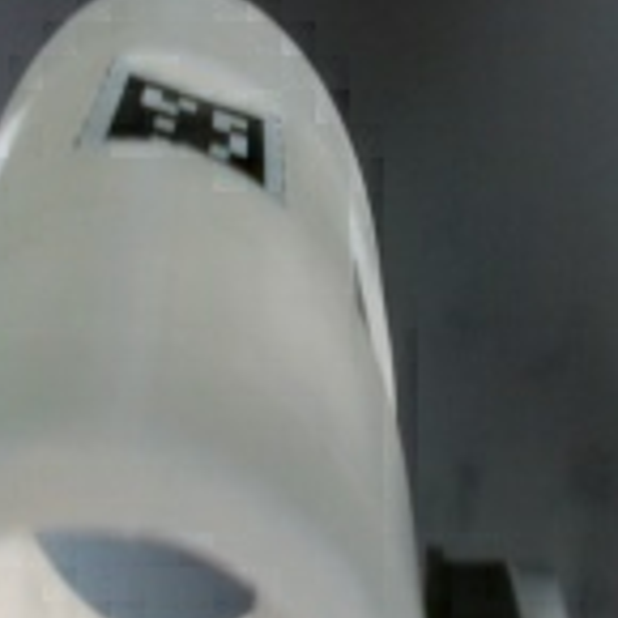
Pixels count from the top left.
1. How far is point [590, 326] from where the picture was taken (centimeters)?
21.8 centimeters.
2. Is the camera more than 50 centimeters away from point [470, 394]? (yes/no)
No.
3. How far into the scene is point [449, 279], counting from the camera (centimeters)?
21.4 centimeters.
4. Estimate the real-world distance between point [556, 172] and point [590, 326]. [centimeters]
3.3 centimeters.
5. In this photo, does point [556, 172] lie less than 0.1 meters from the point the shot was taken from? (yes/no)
No.
